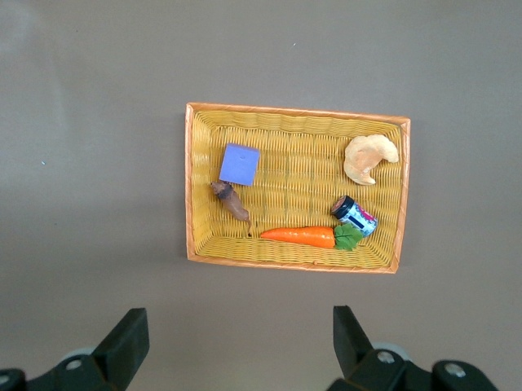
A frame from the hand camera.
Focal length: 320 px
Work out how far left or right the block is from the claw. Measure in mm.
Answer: 25 to the left
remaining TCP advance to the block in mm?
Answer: 402
